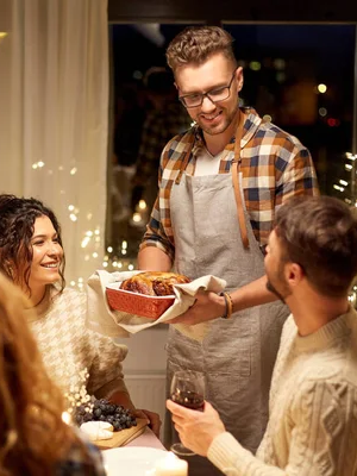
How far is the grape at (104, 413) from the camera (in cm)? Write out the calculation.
Opposite edges: (74, 409), (136, 419)
Real span: about 16.8 cm
Span in the image = sqrt((136 - 74)^2 + (419 - 409)^2) = 63 px
Focal length: about 880 px
Distance from the camera = focal length * real span / span in the image = 880 * 16.8 / 63 = 234.7 cm
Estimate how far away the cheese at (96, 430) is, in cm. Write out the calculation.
Opposite edges: (81, 432), (113, 426)
Real span: about 8.3 cm
Span in the image = sqrt((113 - 81)^2 + (432 - 426)^2) = 33 px
Distance from the camera = focal length * real span / span in the image = 880 * 8.3 / 33 = 221.3 cm
